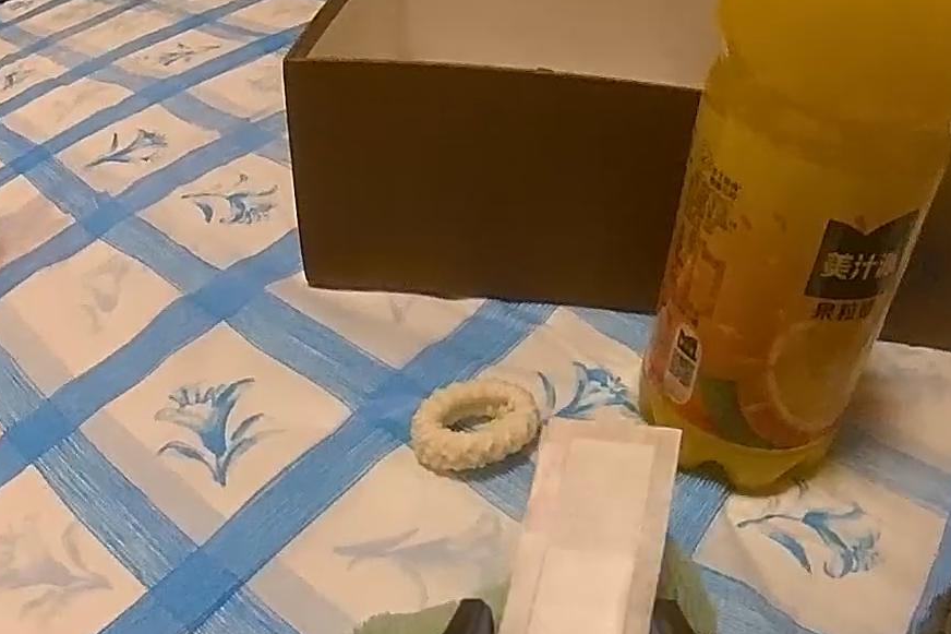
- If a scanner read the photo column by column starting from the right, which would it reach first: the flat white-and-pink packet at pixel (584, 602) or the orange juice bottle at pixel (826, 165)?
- the orange juice bottle
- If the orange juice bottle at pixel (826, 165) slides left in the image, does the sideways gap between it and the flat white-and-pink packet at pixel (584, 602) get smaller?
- yes
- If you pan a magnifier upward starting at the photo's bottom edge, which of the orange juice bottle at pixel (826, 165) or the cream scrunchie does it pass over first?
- the cream scrunchie
